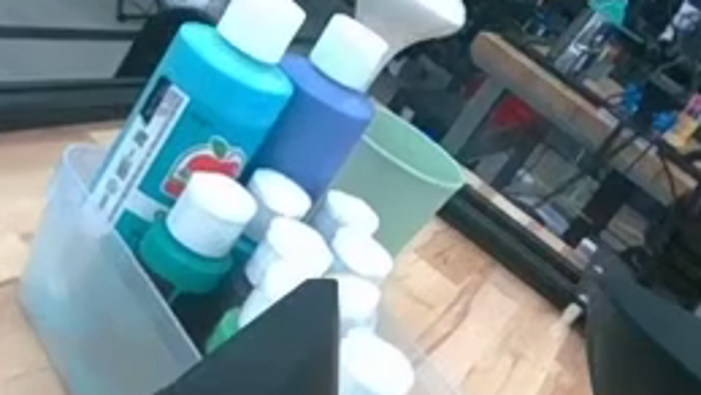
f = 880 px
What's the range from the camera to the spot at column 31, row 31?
281.4 cm.
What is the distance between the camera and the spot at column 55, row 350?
34.8 cm.
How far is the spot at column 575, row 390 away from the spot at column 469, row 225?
19.5 cm.
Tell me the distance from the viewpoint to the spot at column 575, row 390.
61.8 cm.
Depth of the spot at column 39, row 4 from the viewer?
303.6 cm.
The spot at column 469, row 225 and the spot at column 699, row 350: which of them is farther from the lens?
The spot at column 469, row 225.
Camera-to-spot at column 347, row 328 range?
30.2 cm.
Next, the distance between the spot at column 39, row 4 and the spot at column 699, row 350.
322.3 cm.
